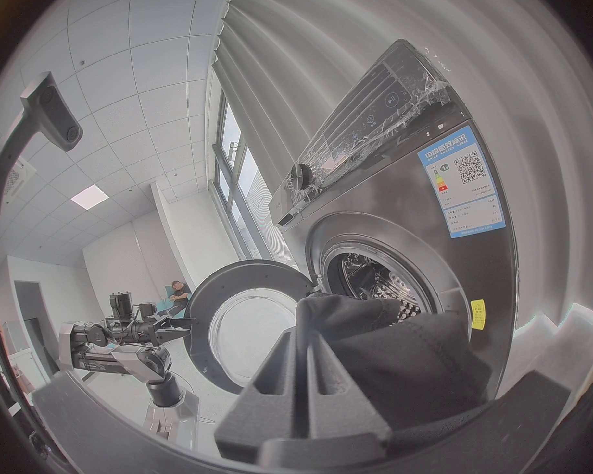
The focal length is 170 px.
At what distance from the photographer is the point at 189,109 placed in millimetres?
1764

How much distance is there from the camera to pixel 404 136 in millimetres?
157

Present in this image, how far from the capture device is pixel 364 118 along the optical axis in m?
0.184

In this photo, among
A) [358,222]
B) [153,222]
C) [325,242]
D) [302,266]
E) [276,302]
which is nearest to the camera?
[358,222]

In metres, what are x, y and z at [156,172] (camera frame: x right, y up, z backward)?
(-2.606, 1.212, -2.484)

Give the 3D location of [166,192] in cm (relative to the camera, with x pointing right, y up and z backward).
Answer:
(-292.4, 100.5, -318.4)

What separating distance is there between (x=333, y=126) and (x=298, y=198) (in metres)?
0.189

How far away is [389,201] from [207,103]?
9.187 ft

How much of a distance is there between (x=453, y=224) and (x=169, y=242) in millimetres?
3608

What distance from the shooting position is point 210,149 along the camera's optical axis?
2.777 meters

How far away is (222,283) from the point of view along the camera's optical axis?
1.453 ft

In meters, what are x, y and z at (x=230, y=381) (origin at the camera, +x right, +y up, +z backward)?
(-0.203, -0.437, -0.391)

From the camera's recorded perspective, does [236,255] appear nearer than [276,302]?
No

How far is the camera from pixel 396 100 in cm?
13.8

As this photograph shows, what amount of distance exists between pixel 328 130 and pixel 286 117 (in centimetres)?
81.5

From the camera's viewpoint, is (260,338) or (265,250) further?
(265,250)

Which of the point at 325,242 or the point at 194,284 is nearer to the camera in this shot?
the point at 325,242

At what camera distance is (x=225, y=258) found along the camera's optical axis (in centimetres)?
382.7

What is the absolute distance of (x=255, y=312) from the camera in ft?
1.472

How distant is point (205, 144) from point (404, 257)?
3415mm

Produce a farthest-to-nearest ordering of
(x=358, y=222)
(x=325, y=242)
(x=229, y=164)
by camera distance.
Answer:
(x=229, y=164) → (x=325, y=242) → (x=358, y=222)

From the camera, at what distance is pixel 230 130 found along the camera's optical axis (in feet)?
6.803

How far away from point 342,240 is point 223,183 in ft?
12.204
